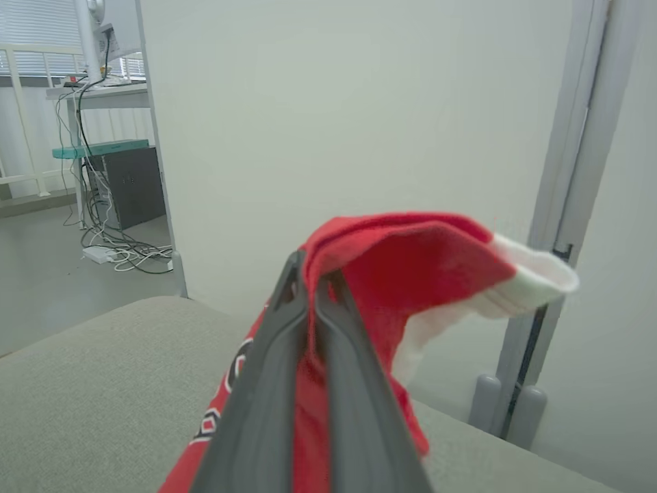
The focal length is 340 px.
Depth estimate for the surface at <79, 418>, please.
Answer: It's 13.3 inches away.
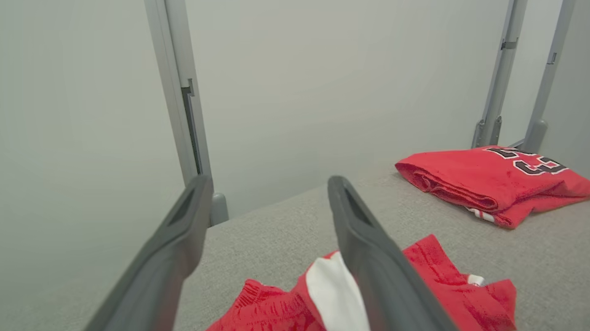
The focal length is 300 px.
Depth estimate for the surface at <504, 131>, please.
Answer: It's 45.6 inches away.
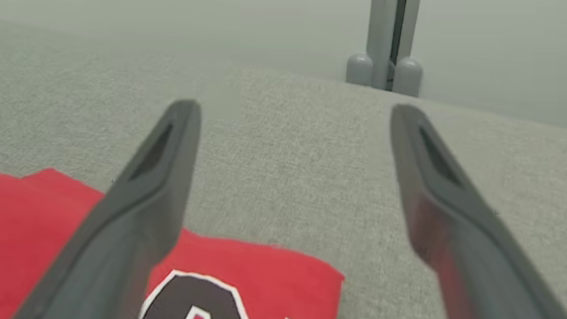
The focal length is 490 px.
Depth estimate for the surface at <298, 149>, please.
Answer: It's 13.2 inches away.
